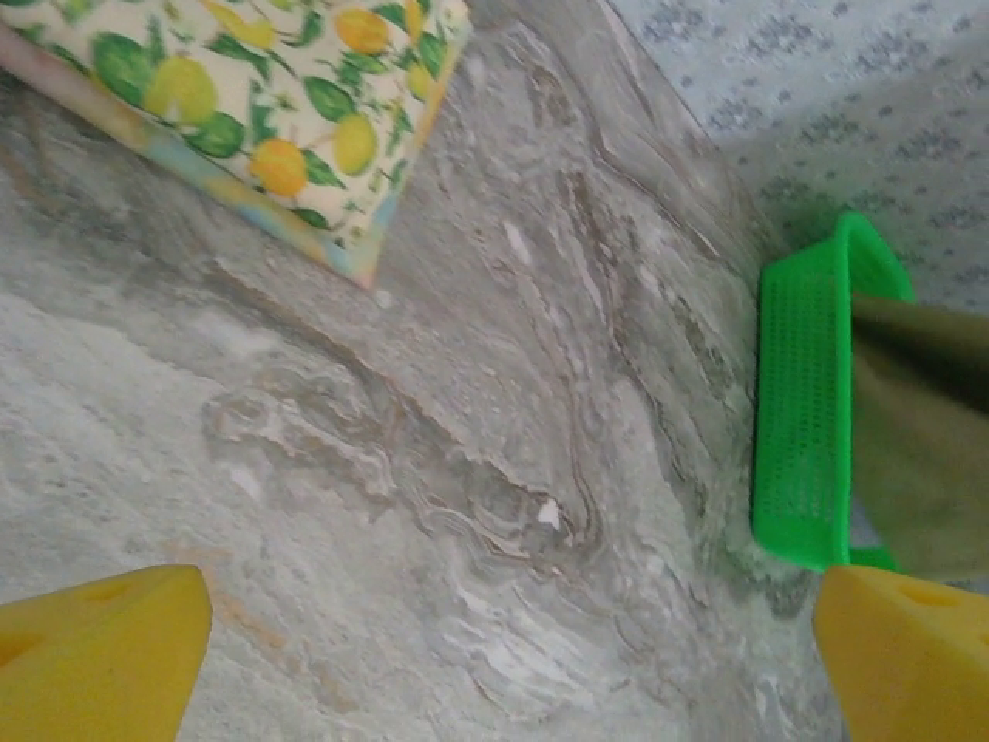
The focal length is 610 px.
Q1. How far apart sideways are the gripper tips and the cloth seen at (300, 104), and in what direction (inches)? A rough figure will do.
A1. Something like 3 in to the left.

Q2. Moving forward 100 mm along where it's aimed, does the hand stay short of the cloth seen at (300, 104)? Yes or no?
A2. Yes

